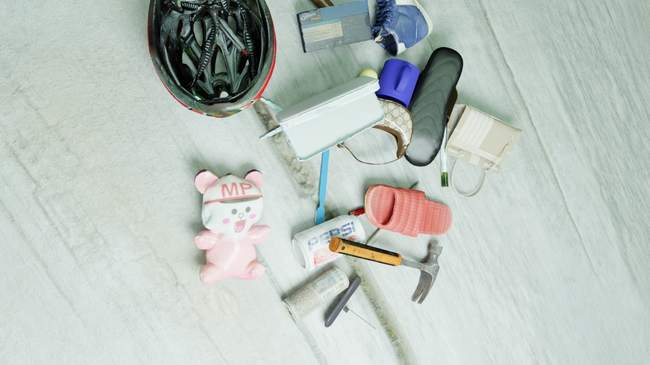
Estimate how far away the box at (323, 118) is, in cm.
92.5
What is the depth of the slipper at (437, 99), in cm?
104.6
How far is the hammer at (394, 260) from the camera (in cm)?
96.8
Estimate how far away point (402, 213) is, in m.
0.989
